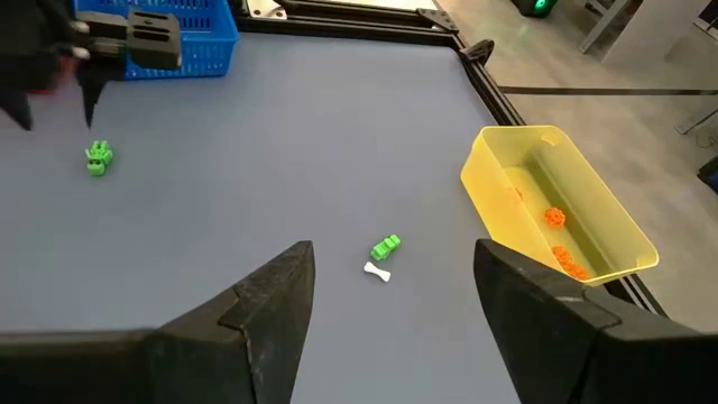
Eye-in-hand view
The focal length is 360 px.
How much distance separates the camera from the spot at pixel (166, 233) in centimetres? A rough figure will do.
Answer:
31 centimeters or so.
what's the real distance the green trinket @ (386, 247) to the white bone @ (377, 271)
Answer in centimetres. A rough figure will do.
Answer:
Close to 2 centimeters.
Depth-wise, the spot at pixel (90, 43) or the white bone @ (377, 271): which comes first?
Answer:
That would be the spot at pixel (90, 43).
Compare the spot at pixel (204, 118) with the green trinket @ (386, 247): which one is closer to the camera?
Answer:
I'd say the green trinket @ (386, 247).
What's the distance between the spot at pixel (60, 29) and the spot at pixel (314, 111) in centimetres? A rough figure will do.
Answer:
About 27 centimeters.
From where this photo was taken, how far away is the spot at pixel (60, 29) in centimetres? A rough figure will do.
Answer:
It's roughly 20 centimeters from the lens.
